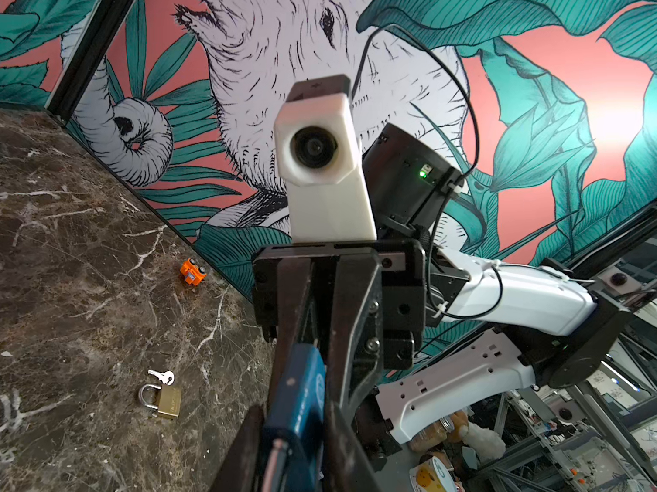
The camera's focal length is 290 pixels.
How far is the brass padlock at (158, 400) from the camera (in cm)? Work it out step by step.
Actual size ≈ 4.7 cm
Edges: (139, 399), (180, 403)
Apparent size = √((180 - 139)² + (403 - 399)²) = 41 px
Distance = focal length · actual size / apparent size = 290 · 4.7 / 41 = 33.2 cm
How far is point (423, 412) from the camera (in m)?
0.399
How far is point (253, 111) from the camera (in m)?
0.605
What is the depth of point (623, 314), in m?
0.300
